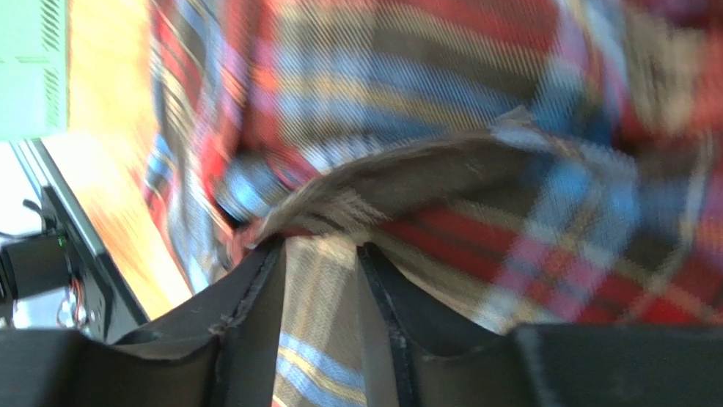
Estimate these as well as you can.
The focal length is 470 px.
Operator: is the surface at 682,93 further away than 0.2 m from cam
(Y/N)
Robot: N
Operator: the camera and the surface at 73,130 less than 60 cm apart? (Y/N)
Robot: Y
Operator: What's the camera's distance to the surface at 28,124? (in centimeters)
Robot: The surface at 28,124 sits about 41.6 cm away.
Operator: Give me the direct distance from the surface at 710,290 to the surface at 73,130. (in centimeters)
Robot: Roughly 49.5 cm.
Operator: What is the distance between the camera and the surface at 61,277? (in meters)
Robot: It's roughly 0.466 m from the lens.
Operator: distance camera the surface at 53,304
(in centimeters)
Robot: Estimated at 48.9 cm.
